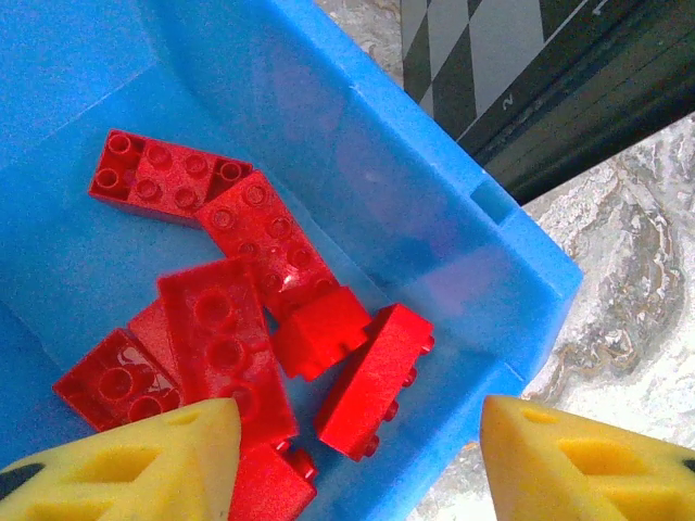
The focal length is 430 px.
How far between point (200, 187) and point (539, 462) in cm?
16.3

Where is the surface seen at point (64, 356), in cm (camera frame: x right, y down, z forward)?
(-12.5, 4.1, 18.2)

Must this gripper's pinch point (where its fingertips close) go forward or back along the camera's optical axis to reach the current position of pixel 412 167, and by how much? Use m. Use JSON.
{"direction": "forward", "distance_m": 0.024}

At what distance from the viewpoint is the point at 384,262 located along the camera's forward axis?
0.601 ft

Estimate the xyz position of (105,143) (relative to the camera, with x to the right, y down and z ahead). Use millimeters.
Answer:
(-106, -50, 181)

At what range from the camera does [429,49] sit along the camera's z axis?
0.200 meters

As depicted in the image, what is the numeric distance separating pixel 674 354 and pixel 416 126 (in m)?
0.230

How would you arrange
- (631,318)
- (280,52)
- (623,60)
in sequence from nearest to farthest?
(623,60) < (280,52) < (631,318)

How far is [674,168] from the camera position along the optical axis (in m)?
0.265

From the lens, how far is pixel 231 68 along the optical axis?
15.8 centimetres

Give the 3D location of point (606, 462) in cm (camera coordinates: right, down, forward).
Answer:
(4.2, 3.4, 7.0)

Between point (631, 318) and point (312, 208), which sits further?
point (631, 318)

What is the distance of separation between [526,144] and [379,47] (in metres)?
0.142

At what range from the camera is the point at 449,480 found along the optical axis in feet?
0.676

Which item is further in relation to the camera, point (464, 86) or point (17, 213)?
point (17, 213)

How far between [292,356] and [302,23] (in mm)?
118

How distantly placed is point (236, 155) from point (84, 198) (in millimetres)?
72

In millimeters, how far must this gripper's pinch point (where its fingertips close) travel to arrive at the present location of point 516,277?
59

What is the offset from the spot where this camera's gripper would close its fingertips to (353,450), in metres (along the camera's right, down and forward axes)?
(-0.001, 0.040, 0.074)

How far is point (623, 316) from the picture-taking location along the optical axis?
240 millimetres

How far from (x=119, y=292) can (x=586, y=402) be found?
0.791 ft

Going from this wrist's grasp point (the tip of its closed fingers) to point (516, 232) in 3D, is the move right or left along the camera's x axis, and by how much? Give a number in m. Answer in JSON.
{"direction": "right", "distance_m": 0.041}

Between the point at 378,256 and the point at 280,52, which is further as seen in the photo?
the point at 378,256

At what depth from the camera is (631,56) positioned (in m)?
0.091

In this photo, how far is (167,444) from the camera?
7.0cm

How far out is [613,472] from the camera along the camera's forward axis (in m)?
0.070

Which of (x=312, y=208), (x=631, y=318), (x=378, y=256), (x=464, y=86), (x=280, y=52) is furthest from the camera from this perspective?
(x=631, y=318)
